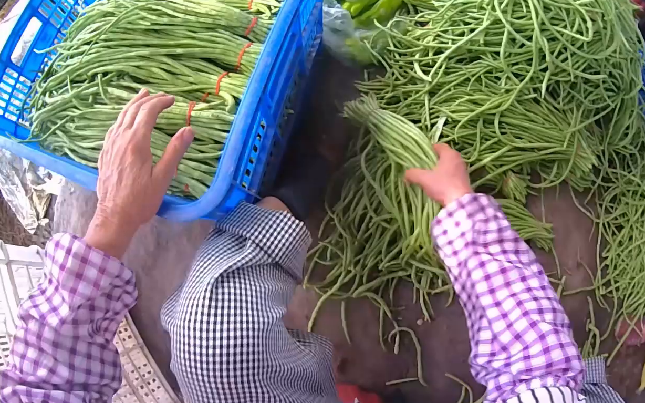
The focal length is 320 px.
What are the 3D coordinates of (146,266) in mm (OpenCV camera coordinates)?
(-367, 132, 590)

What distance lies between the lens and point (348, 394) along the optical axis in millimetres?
533

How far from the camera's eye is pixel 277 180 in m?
0.521

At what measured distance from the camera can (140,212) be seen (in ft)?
0.845

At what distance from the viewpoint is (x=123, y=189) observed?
249 mm

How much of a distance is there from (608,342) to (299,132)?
111.4cm

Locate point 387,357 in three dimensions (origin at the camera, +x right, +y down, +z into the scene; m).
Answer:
(0.125, 0.312, 0.584)

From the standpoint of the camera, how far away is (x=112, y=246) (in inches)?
9.81

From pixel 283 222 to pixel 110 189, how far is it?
17.8cm

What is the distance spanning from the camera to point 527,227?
1.845ft

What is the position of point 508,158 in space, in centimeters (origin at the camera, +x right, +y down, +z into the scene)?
(35.9, -8.5, 54.9)

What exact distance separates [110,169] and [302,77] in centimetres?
35.3

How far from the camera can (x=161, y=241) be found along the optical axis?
0.607 metres

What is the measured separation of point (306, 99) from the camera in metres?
0.550

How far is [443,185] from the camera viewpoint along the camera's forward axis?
39.3cm
